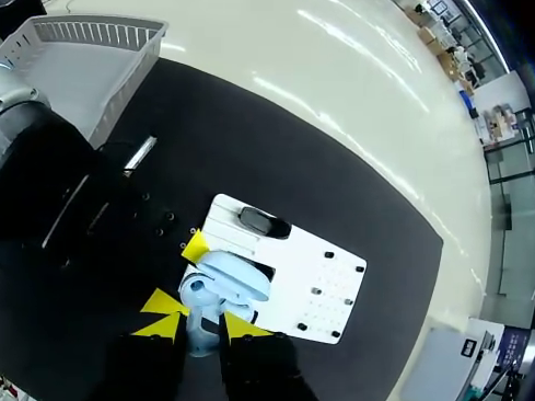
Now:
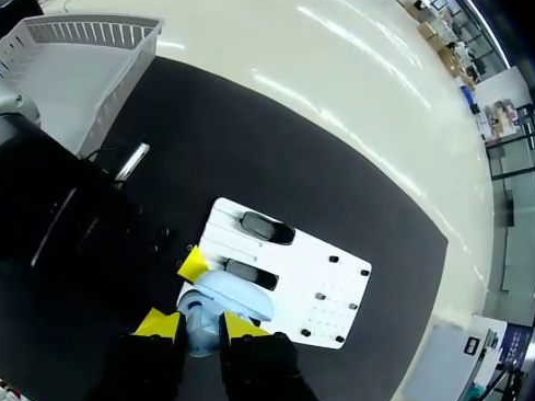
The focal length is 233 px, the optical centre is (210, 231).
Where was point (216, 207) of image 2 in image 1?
[215, 203]
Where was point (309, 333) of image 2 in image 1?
[305, 327]
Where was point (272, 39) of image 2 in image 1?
[272, 43]
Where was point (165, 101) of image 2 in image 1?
[168, 101]
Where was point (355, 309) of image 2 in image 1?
[350, 305]
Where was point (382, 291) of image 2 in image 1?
[377, 289]
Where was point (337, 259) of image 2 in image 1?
[332, 254]
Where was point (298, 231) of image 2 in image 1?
[294, 226]
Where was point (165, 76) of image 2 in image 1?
[168, 77]
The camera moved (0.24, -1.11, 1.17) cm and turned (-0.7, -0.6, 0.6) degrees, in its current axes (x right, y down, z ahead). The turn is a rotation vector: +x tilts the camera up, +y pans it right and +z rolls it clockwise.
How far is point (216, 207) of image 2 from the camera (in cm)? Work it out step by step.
Same point in image 1: (215, 203)
Lens distortion: small
Corrected for the turn = (215, 203) rotated by (0.7, 0.6, -0.6) degrees = (217, 200)
Parallax in y = 200 - 207 = -7 px, too small to triangulate
Depth ≈ 29.5 cm
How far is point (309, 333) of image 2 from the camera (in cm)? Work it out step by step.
Same point in image 1: (305, 327)
Lens distortion: too large to triangulate
Depth ≈ 30.3 cm
